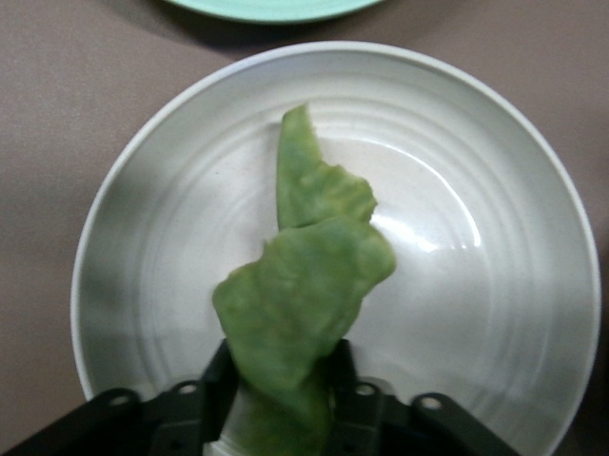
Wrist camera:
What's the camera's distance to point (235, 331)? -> 133 mm
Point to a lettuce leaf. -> (300, 286)
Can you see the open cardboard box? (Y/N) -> N
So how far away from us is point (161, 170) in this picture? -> 139 mm
